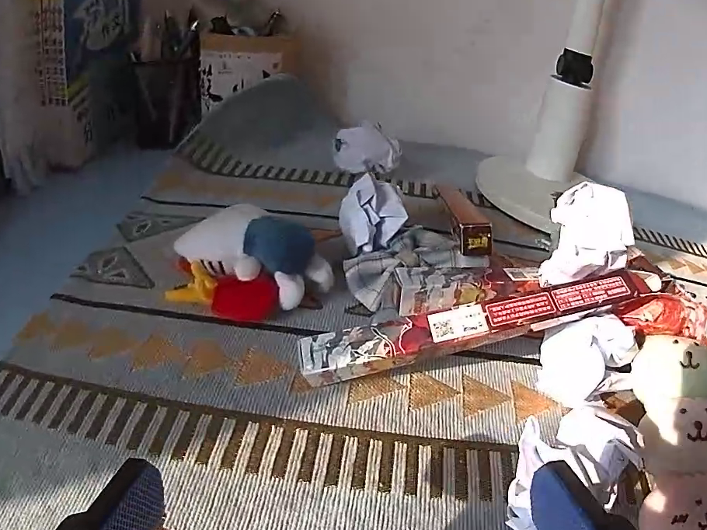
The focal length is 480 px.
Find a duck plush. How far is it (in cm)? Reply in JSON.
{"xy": [245, 240], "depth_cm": 25.0}
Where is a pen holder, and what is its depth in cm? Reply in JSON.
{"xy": [168, 93], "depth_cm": 42.2}
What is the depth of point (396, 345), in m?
0.201
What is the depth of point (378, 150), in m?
0.376
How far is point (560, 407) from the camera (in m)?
0.221
